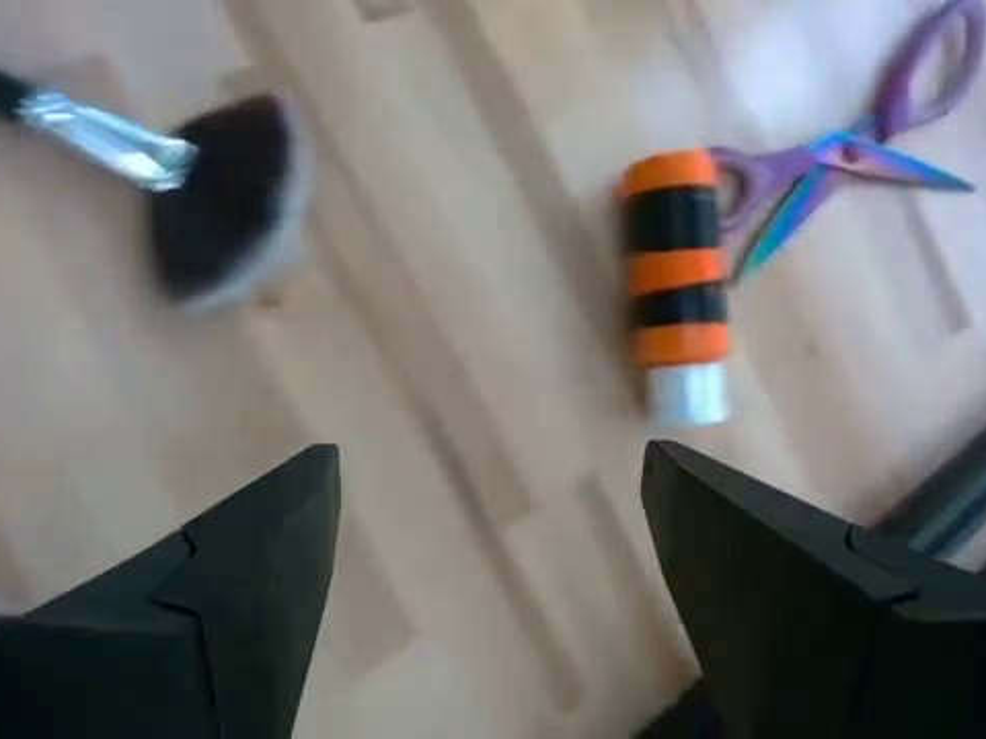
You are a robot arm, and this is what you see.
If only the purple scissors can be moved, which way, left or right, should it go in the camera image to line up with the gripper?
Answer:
left
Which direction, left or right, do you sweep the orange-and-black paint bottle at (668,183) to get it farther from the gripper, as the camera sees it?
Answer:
right
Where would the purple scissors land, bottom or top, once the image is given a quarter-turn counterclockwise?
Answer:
top
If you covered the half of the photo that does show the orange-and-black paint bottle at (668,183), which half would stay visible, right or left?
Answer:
left
